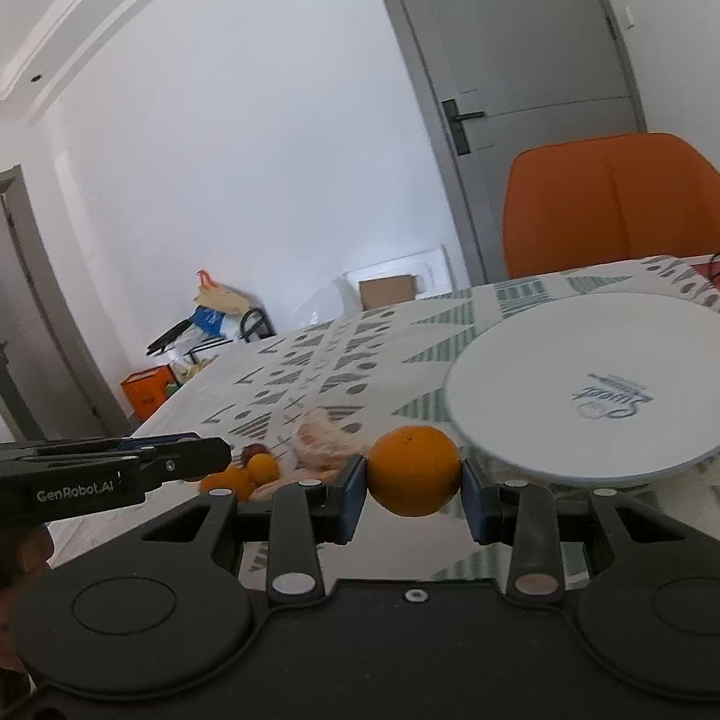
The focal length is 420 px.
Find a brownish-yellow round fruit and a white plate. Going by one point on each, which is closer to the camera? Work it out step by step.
Brownish-yellow round fruit: at (415, 461), depth ≈ 12.7 cm
White plate: at (608, 388), depth ≈ 26.3 cm
Compare the depths: 12.7 < 26.3
Answer: brownish-yellow round fruit
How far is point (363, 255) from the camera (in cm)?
175.1
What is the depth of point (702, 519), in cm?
15.8
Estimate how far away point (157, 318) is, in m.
2.070
